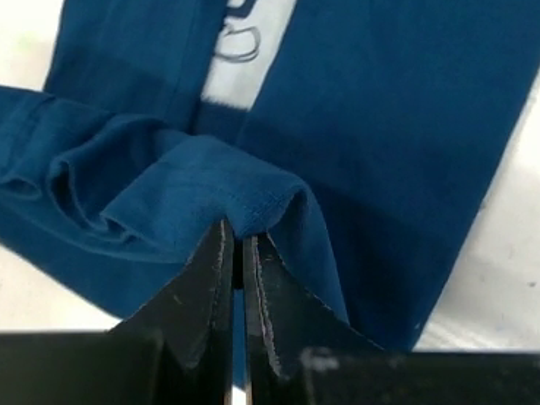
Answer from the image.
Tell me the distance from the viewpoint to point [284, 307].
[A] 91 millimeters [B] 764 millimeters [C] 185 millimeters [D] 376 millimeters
A

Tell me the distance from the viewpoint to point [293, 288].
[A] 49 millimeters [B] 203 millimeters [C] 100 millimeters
C

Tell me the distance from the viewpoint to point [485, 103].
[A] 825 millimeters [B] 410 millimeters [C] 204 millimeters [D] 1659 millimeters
C

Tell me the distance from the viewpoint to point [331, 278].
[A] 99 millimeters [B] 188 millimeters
B

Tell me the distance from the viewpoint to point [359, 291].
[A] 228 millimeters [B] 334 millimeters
A

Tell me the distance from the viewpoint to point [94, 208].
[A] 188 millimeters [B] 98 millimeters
A

